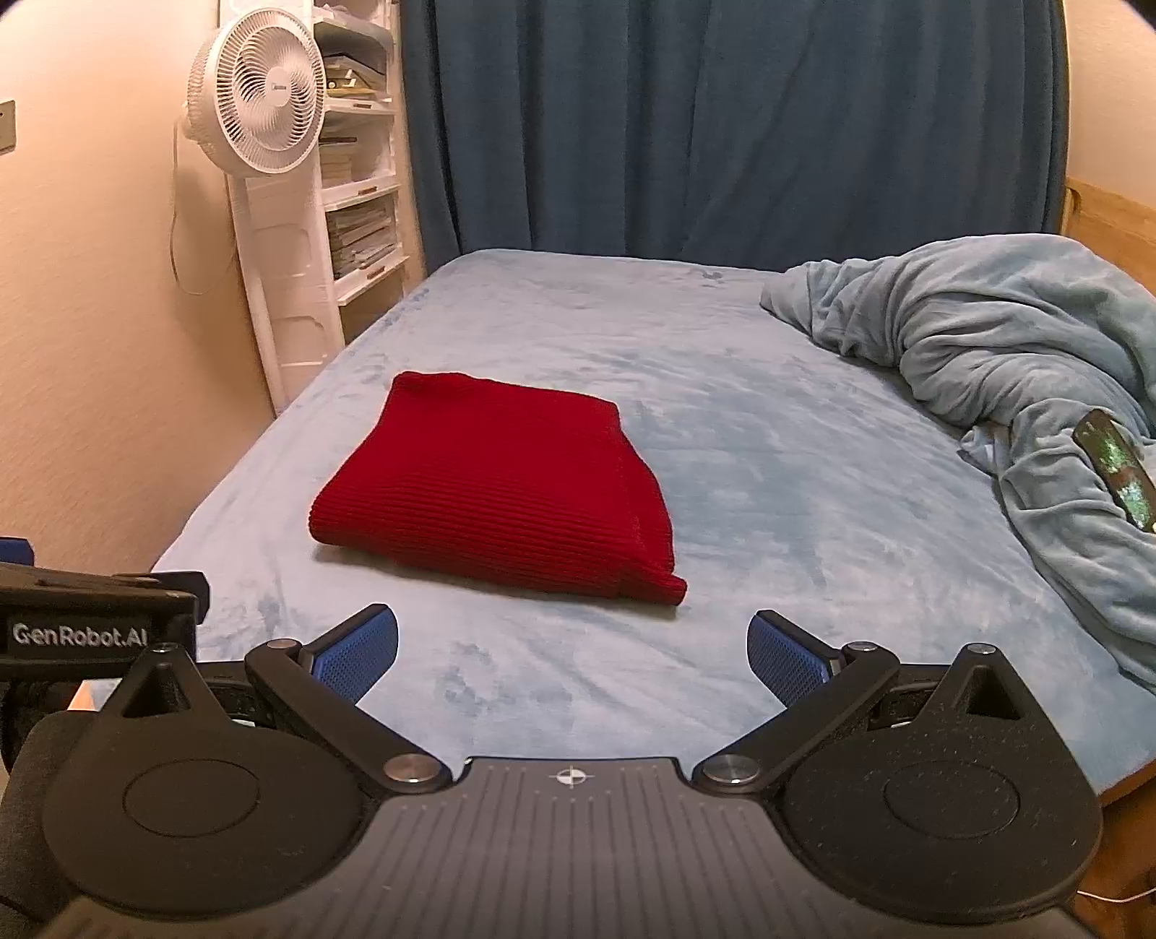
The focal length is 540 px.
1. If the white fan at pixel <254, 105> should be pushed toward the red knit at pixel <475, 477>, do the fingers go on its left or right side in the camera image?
left
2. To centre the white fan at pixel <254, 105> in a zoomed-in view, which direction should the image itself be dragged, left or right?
right
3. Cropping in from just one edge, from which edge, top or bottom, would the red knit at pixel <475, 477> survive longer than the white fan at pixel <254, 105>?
top
